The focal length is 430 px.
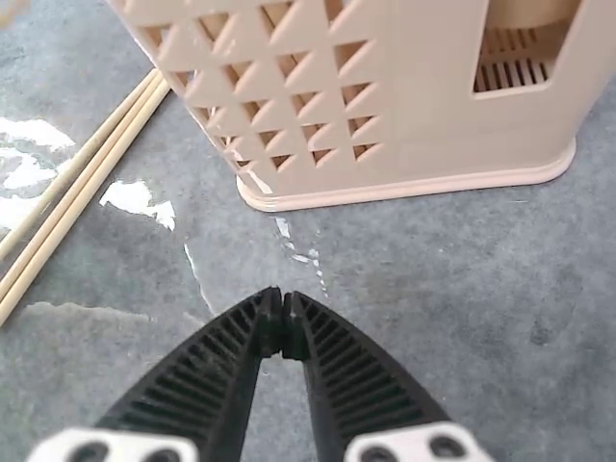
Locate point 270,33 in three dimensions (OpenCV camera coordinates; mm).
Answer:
(-12, -50, 110)

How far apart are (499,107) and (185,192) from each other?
14.4 centimetres

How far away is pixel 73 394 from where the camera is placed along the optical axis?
0.181 meters

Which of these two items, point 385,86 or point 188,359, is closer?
point 188,359

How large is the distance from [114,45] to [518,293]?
267mm

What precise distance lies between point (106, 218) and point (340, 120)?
13.7 cm

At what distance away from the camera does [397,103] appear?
0.135 meters

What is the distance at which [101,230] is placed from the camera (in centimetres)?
21.2

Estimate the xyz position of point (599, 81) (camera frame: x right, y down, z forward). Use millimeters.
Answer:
(84, -45, 130)

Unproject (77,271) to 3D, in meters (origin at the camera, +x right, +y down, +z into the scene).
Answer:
(-0.113, 0.019, 0.205)

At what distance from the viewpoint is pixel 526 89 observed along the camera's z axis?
0.438 feet

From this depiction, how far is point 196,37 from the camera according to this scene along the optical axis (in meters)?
0.110

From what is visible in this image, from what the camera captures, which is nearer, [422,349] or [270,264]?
[422,349]

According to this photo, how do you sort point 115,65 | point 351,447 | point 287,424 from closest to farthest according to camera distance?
point 351,447 → point 287,424 → point 115,65

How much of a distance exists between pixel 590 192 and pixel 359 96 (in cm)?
10.8

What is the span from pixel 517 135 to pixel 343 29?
3.15 inches

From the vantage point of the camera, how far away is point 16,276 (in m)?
0.206

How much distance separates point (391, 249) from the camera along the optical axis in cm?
18.0

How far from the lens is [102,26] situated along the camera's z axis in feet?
0.923

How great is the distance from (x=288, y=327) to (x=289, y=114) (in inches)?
2.61

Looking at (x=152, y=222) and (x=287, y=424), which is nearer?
(x=287, y=424)

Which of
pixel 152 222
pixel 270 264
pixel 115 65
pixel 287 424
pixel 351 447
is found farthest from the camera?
pixel 115 65

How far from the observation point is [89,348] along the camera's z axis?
0.187 m
